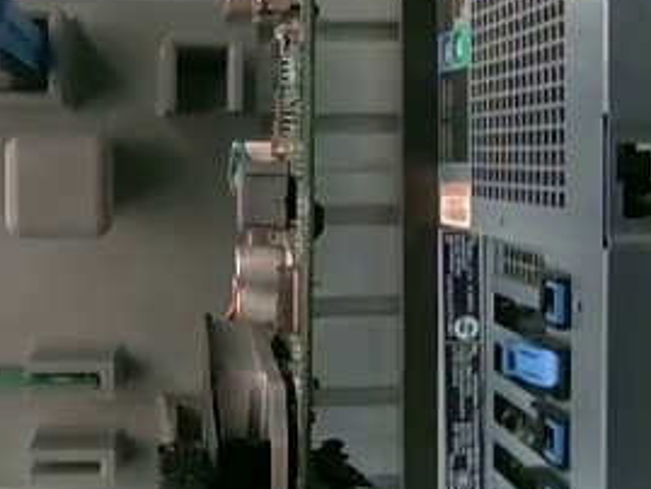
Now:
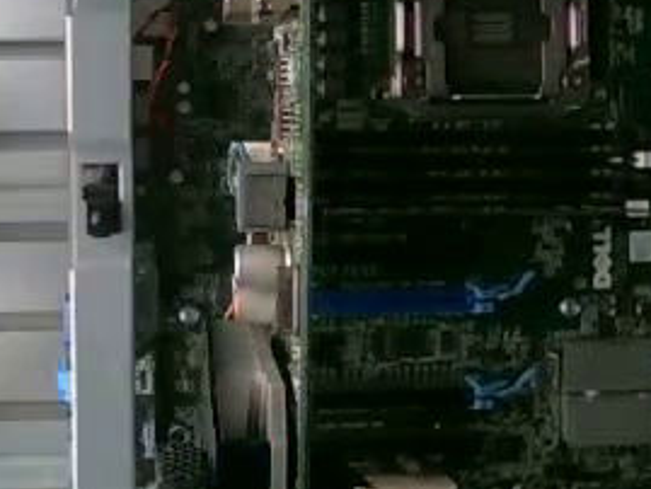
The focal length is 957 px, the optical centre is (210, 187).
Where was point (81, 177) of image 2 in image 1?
[615, 158]
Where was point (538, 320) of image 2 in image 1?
out of view
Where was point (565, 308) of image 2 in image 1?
out of view
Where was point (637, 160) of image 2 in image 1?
out of view
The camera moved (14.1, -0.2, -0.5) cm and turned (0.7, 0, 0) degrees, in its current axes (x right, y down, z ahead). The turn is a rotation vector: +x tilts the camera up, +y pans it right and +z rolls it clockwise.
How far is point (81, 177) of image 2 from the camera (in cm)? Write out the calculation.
Same point in image 1: (615, 158)
Lens distortion: small
Without the rotation = (615, 158) rotated by (-0.7, 0, 0) degrees = (615, 170)
Shift in x = 615 - 81 = 534 px
Pixels from centre = 615 - 210 = 405 px
Depth = (focal length * move right - pixels from centre * move ahead) / shift = (957 * 14.1 - 405 * (-0.5)) / 534 = (13493.7 - (-202.5)) / 534 = 13696.2 / 534 = 25.6 cm
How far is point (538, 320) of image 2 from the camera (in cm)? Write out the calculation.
Same point in image 1: out of view, so can't triangulate
Depth by eye ~ 41.2 cm
